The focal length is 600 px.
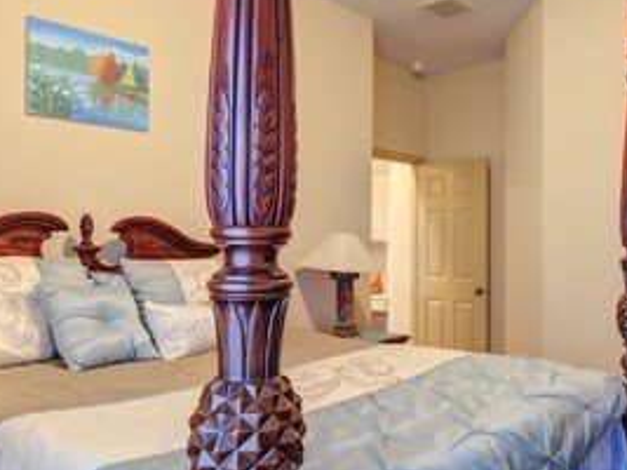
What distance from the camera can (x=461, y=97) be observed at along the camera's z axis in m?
5.41

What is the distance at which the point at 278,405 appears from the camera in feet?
2.60

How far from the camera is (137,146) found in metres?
3.39

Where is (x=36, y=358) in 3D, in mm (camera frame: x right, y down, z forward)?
(-942, 438, 2389)

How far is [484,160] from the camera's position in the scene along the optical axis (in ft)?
16.9

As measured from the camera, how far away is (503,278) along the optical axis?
4953 mm

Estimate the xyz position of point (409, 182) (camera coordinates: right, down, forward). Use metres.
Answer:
(0.99, -0.52, 5.90)

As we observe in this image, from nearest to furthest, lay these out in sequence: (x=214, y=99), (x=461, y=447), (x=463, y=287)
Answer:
(x=214, y=99), (x=461, y=447), (x=463, y=287)

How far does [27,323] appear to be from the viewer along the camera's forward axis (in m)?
2.41

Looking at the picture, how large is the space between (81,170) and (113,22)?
78cm

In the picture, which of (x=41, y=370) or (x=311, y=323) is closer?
(x=41, y=370)

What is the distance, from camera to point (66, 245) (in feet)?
10.2

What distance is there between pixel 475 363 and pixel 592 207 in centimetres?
189

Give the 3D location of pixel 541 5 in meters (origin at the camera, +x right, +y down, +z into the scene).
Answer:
(1.54, -1.54, 3.84)

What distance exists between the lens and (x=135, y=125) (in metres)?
3.38

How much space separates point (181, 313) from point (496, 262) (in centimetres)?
326

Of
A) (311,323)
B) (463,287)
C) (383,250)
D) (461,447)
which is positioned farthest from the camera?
(383,250)

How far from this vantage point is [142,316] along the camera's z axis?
2.64 m

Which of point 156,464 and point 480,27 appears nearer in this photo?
point 156,464

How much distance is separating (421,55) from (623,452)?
4062mm

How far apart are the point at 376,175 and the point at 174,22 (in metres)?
3.62

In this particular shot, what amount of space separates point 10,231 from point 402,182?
3.97 m
